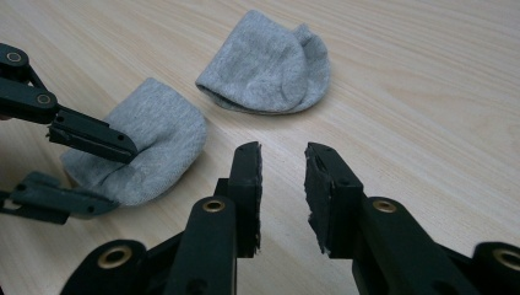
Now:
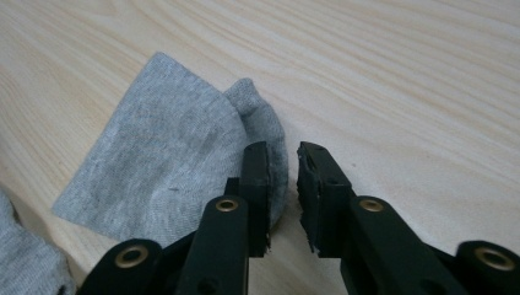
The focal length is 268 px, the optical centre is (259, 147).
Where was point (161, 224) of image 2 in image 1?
[256, 94]
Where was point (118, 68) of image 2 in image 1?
[209, 31]
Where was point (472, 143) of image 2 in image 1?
[436, 70]
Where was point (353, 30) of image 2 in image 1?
[362, 14]
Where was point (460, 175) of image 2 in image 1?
[428, 84]
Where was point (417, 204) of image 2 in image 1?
[403, 97]
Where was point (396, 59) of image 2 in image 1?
[390, 30]
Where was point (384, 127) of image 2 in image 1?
[383, 62]
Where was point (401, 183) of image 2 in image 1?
[394, 88]
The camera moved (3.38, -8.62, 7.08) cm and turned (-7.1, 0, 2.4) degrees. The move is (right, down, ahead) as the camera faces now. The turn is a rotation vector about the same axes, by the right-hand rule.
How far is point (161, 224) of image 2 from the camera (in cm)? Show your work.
Same point in image 1: (256, 94)
Lens distortion: small
With the camera's turn undone = (256, 94) rotated by (7.1, 0, -2.4) degrees = (253, 59)
Parallax in y = 59 - 224 = -165 px
Pixels from centre = 59 - 147 = -88 px
Depth = (focal length × move down - pixels from centre × move ahead) / parallax = (268 × (-8.62) - (-88) × 7.08) / (-165) = (-2310.16 - (-623.04)) / (-165) = -1687.12 / (-165) = 10.2 cm
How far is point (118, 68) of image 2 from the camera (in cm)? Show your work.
Same point in image 1: (209, 31)
Lens distortion: small
With the camera's turn undone = (209, 31) rotated by (7.1, 0, -2.4) degrees = (200, -8)
Parallax in x = 200 - 118 = 82 px
Pixels from centre = 200 - 259 = -59 px
Depth = (focal length × move right - pixels from centre × move ahead) / parallax = (268 × 3.38 - (-59) × 7.08) / 82 = (905.84 - (-417.72)) / 82 = 1323.56 / 82 = 16.1 cm
